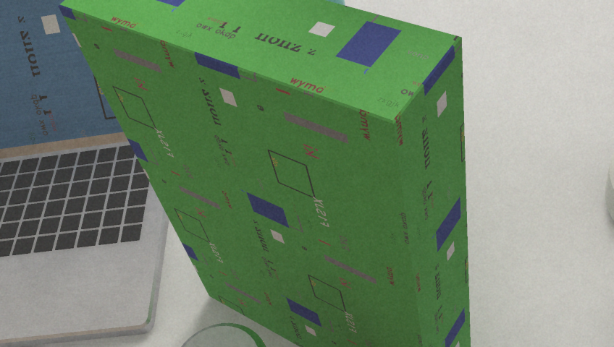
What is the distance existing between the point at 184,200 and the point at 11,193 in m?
0.287

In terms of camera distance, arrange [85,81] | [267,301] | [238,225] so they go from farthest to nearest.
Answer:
[85,81] → [267,301] → [238,225]

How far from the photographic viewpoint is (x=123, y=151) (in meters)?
0.679

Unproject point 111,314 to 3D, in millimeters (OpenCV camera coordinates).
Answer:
(-148, 107, 564)

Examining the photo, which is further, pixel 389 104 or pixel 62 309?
pixel 62 309

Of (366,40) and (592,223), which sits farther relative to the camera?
(592,223)

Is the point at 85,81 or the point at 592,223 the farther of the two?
the point at 85,81

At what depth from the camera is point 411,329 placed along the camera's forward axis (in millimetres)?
396

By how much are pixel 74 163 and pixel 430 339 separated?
15.87 inches

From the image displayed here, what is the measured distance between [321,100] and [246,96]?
4.6 cm

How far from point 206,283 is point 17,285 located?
0.166 metres

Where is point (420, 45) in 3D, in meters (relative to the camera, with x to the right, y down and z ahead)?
(0.046, -0.052, 0.300)

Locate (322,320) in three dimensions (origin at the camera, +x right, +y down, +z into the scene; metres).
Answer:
(0.010, 0.092, 0.465)

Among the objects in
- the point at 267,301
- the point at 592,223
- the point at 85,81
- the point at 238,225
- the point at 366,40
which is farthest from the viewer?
the point at 85,81

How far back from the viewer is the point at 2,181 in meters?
0.681

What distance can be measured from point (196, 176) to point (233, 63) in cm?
12.1

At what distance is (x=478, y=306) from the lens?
52.7 centimetres

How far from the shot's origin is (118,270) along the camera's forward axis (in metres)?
0.590

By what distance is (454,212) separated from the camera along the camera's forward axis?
1.211ft

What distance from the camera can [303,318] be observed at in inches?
19.01

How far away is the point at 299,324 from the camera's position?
49.6 cm

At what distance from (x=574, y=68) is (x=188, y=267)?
38.1 centimetres

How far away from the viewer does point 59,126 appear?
2.256ft
